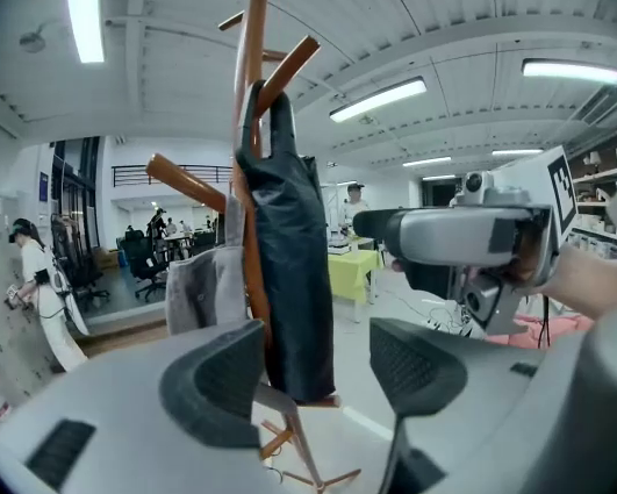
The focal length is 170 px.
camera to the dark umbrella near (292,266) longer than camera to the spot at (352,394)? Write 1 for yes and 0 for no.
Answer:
0
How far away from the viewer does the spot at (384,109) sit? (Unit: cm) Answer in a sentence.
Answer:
The range from the camera to the spot at (384,109) is 190.8 centimeters.
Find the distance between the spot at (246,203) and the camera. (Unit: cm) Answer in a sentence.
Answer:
From where the picture was taken, the spot at (246,203) is about 14.3 centimeters away.
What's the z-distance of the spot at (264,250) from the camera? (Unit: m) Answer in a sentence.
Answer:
The range from the camera to the spot at (264,250) is 0.136 meters.
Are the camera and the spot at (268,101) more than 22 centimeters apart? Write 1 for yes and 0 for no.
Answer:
0
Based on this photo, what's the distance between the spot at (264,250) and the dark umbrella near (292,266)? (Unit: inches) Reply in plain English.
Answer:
Straight-line distance, the spot at (264,250) to the dark umbrella near (292,266): 1.0 inches.
